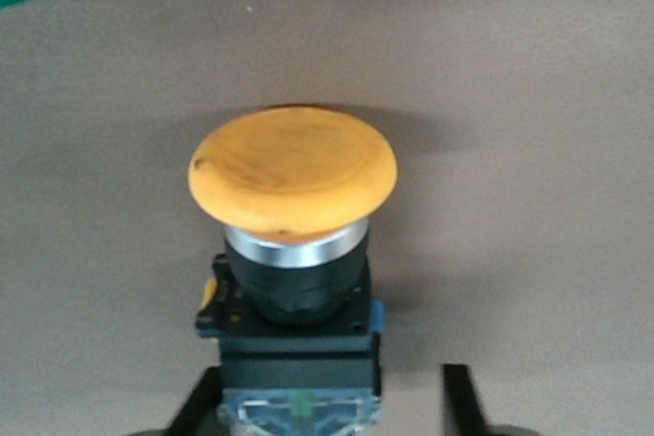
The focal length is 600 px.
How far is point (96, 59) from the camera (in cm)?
12.2
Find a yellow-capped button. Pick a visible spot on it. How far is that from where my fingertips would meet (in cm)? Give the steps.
Where the fingertips would meet: at (339, 395), depth ≈ 16.4 cm
Yellow-capped button: at (284, 173), depth ≈ 10.8 cm
Forward = object depth − fingertip depth = 10.8 − 16.4 = -5.6 cm
Right of the fingertips ≈ -0.6 cm
Down from the fingertips ≈ -6.1 cm
Total distance = √(forward² + right² + down²) = √((-5.6)² + (-0.6)² + (-6.1)²) = 8.3 cm
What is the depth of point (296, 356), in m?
0.127
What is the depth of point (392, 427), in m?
0.184
